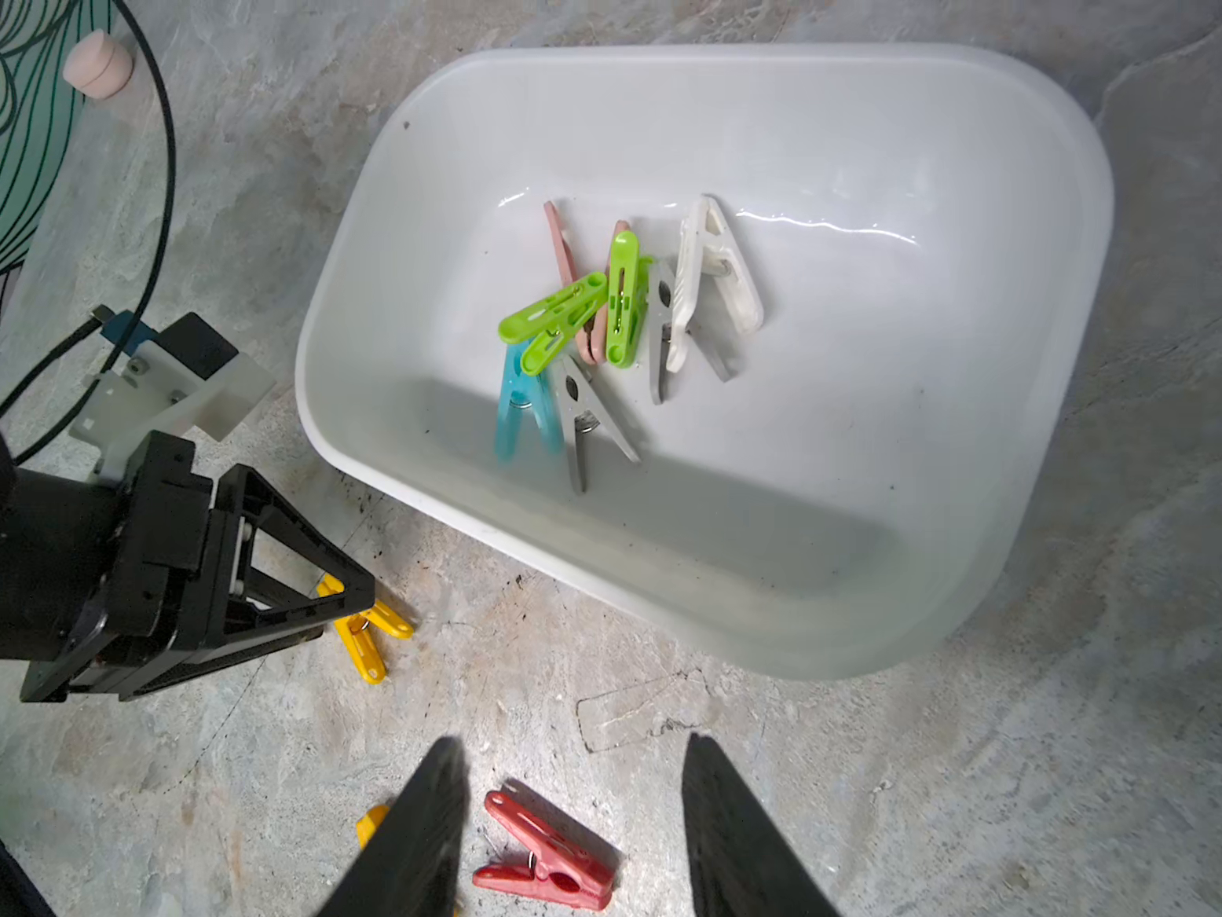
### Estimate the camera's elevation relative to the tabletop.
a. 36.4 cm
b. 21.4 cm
b

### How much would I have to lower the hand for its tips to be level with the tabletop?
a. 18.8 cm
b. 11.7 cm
b

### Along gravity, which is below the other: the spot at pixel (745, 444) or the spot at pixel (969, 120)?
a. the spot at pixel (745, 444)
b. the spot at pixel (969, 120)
a

